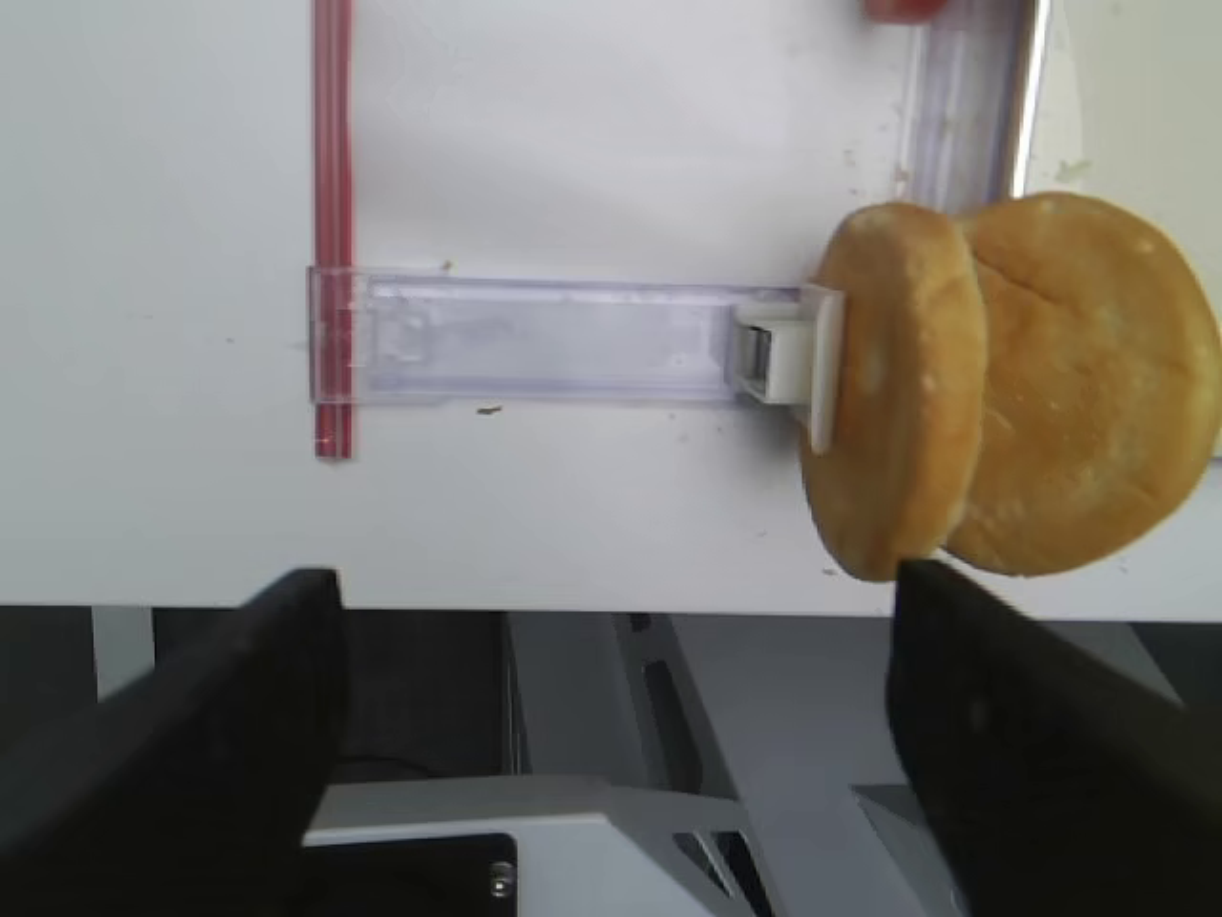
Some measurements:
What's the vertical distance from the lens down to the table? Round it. approximately 0.27 m
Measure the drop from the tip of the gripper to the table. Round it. approximately 0.16 m
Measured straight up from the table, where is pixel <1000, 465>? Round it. approximately 0.06 m
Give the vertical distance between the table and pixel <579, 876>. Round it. approximately 0.02 m
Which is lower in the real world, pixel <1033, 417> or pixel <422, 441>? pixel <422, 441>
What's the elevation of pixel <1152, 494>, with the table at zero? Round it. approximately 0.09 m
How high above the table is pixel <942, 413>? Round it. approximately 0.10 m
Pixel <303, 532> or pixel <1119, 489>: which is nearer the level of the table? pixel <303, 532>
